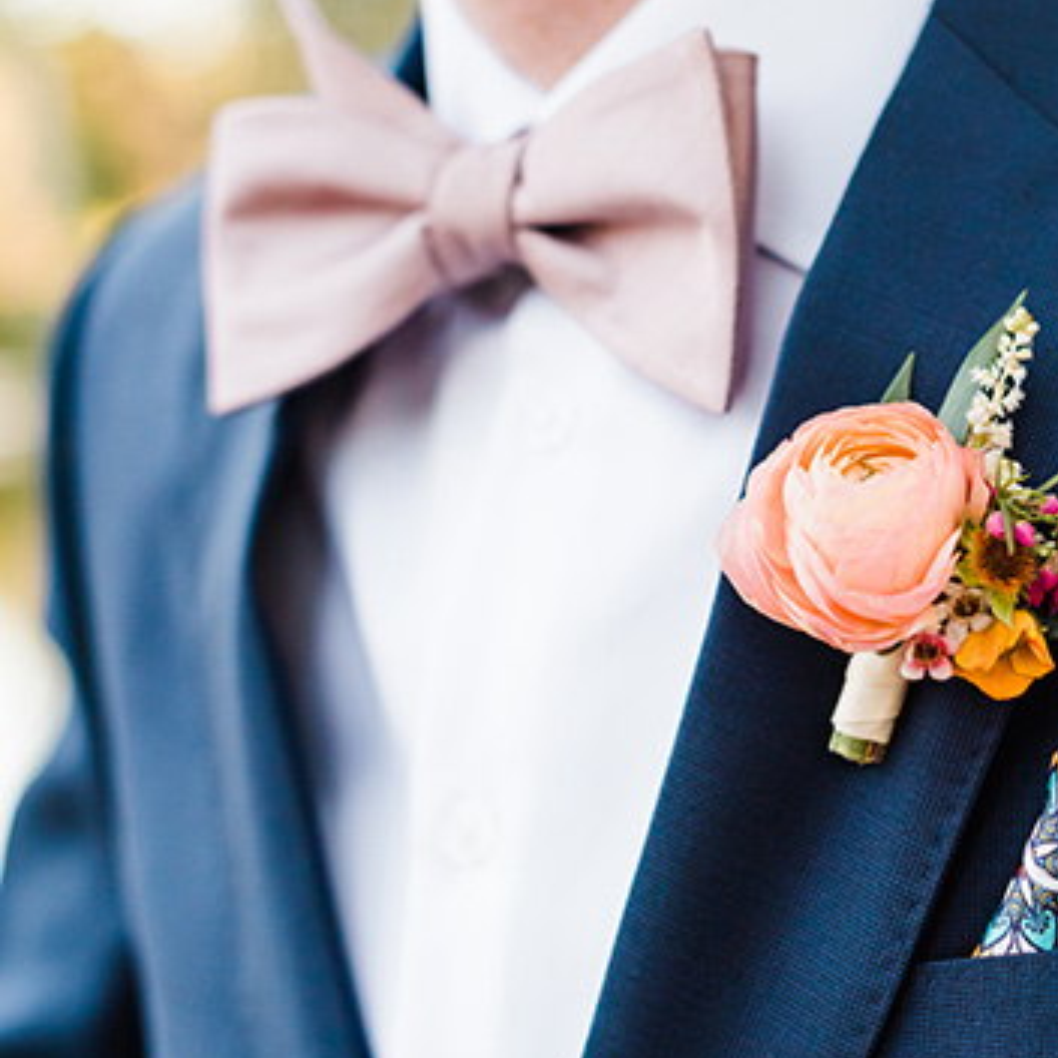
[request] need width of the peach ranunculus flower at 855,524
(Unit: meters)
[reply] Approximately 0.048 m.
[request] Checking: how far is the pink bow tie at 482,211 from my camera right now in meters?
[reply] It's 0.647 m away.
